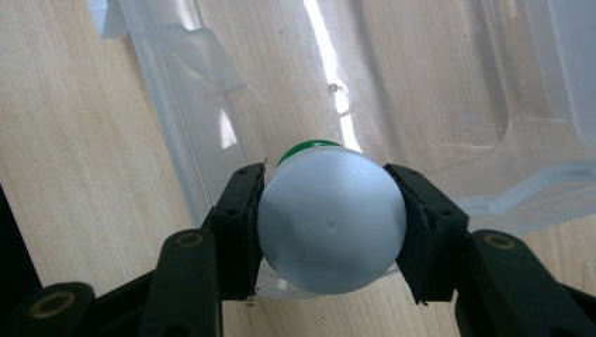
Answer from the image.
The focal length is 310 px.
camera depth of the surface at (103, 246) - 203 mm
the surface at (577, 180) distance to camera - 204 mm
the surface at (269, 52) distance from lens - 195 mm
lens-to-surface at (169, 188) distance - 201 mm
distance camera to the surface at (108, 174) - 200 mm
lens-to-surface at (498, 69) distance - 198 mm
depth at the surface at (499, 66) - 198 mm
